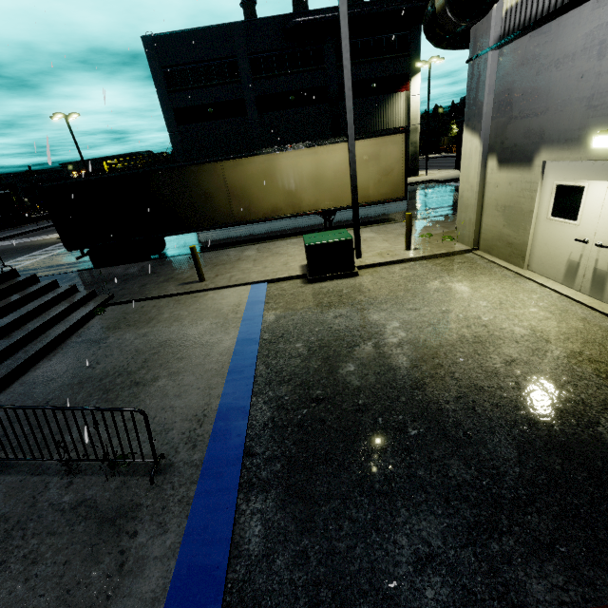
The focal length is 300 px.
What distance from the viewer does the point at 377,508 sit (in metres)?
3.07

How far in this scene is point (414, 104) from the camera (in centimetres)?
3011

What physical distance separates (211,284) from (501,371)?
7.97m

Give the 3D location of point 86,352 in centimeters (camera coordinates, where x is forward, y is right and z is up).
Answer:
(686, -490, -110)

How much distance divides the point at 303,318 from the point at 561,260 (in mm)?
5749

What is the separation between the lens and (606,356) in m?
4.56

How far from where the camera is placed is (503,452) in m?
3.43

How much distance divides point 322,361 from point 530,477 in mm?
3143

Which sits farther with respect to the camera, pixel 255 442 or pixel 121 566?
pixel 255 442

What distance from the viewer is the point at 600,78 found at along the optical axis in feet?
17.0

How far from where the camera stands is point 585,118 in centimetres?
553

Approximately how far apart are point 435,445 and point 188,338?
209 inches

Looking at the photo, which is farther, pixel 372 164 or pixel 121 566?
pixel 372 164

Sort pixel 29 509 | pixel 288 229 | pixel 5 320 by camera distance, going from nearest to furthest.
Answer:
pixel 29 509, pixel 5 320, pixel 288 229

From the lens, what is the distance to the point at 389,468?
135 inches

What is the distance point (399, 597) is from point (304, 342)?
4042 mm

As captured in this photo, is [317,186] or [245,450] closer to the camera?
[245,450]

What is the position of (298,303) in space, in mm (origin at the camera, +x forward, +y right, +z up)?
(7801, -134, 12)

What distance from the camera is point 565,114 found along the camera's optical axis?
590 centimetres

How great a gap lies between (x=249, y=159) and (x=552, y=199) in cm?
1031

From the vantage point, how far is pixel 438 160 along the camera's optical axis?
5975 centimetres

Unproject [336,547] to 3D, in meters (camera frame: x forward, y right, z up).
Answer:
(2.82, 0.30, -2.26)

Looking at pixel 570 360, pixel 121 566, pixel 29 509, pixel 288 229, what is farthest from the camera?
pixel 288 229
